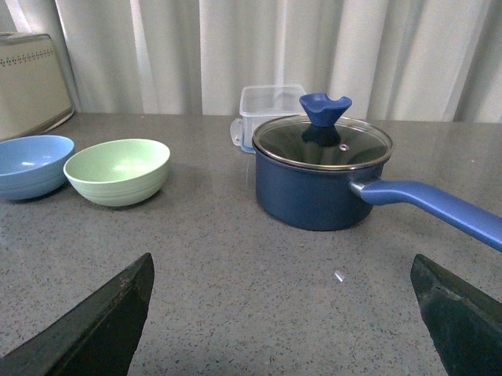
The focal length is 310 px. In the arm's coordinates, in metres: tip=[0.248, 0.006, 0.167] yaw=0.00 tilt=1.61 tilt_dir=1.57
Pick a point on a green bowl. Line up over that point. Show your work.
Green bowl: pixel (119, 172)
Where the gripper would land: below the picture
Offset right in the picture ~ -0.215 m
Offset up in the picture ~ 0.357 m
Picture right, in the arm's axes = (cos(yaw), sin(yaw)) = (cos(0.00), sin(0.00)) = (1.000, 0.000)
Picture up, in the arm's axes = (-sin(yaw), cos(yaw)) = (0.000, 1.000)
Move = offset right * picture right + offset up * picture up = -0.215 * (1.000, 0.000) + 0.357 * (0.000, 1.000) = (-0.215, 0.357) m
New position = tip + move = (0.248, 0.006) + (-0.215, 0.357) = (0.033, 0.363) m
Length of the move = sqrt((-0.215)**2 + 0.357**2) = 0.417 m
Lined up to begin with (within 0.02 m)? 0.417 >= 0.02, so no
